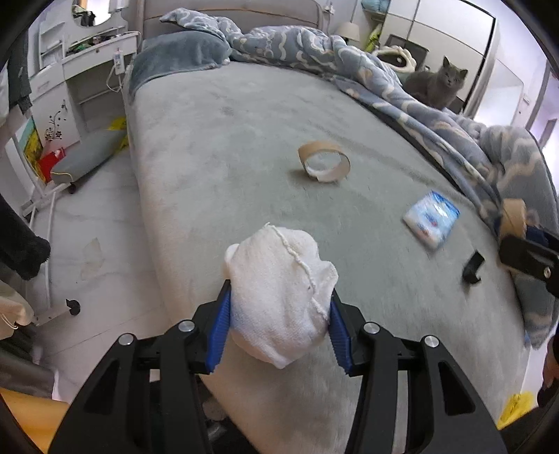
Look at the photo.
[INFO] viewer distance to point (436,270): 18.1cm
[INFO] point (260,47) compared to point (394,102), nearer: point (394,102)
[INFO] proximity winner point (301,333) vs point (162,309): point (301,333)
[INFO] measured distance point (162,309) to point (301,333): 55.7cm
[INFO] point-to-point distance point (436,270)–point (271,166): 22.0cm
[INFO] point (271,166) camera range: 23.8cm
